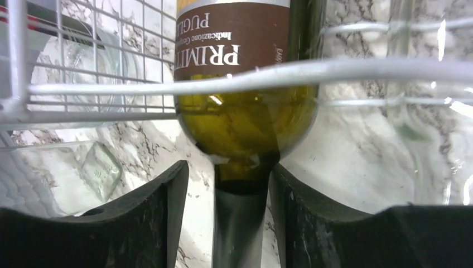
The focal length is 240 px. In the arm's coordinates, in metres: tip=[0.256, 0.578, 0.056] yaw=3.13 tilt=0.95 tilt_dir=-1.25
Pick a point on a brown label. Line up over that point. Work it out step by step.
Brown label: at (245, 40)
Where the gripper would land: (250, 161)
Offset right in the image ≈ 0.033 m, after correcting for the viewing angle (in raw pixels, the point is left of the landing spot)
Offset up in the image ≈ 0.054 m
Image right, in the arm's axes = (cos(yaw), sin(yaw)) = (cos(3.13), sin(3.13)) = (-1.000, 0.012)
Image up, in the arm's axes = (-sin(yaw), cos(yaw)) = (-0.012, -1.000)
Move = offset right · image right + offset up · image up = 0.033 · (-1.000, 0.012) + 0.054 · (-0.012, -1.000) = (-0.034, -0.054) m
Target = tip + move = (0.256, 0.578) + (-0.034, -0.054) = (0.222, 0.524) m
Length of the move = √((-0.034)² + (-0.054)²) = 0.064 m
Lined up to begin with (within 0.02 m)? 0.064 ≥ 0.02, so no
